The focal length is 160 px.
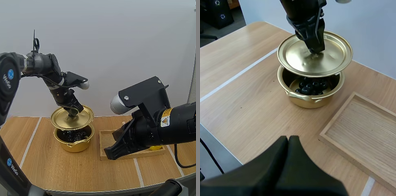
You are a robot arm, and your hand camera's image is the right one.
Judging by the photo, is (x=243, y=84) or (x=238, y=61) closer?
(x=243, y=84)

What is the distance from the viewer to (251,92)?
45.1cm

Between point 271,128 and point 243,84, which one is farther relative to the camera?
point 243,84

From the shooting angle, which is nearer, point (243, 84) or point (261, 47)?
point (243, 84)

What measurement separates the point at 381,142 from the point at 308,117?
0.177 m

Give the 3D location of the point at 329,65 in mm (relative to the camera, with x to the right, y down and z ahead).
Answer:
(70, -71, 341)

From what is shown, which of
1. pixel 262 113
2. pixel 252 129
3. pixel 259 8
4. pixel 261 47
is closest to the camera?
pixel 252 129

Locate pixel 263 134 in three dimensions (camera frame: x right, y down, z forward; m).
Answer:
(-0.079, 0.085, 0.370)

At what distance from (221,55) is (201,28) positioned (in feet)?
6.282

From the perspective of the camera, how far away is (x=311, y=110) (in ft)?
1.344

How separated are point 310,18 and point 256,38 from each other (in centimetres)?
41.4

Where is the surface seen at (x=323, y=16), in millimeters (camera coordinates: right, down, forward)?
(83, -260, 500)

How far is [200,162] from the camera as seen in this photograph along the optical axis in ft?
3.472

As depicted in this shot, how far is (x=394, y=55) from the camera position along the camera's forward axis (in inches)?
16.89

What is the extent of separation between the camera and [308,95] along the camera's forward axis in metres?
0.345

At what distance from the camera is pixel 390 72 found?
18.58 inches

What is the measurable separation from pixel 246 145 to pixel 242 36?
0.457 metres

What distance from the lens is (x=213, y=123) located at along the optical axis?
39.2cm

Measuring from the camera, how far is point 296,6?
252 millimetres

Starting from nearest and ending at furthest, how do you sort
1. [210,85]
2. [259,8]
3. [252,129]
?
[252,129], [210,85], [259,8]

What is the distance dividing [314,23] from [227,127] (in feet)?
0.988

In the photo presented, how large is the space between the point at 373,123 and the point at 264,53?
16.41 inches

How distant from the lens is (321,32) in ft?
0.964
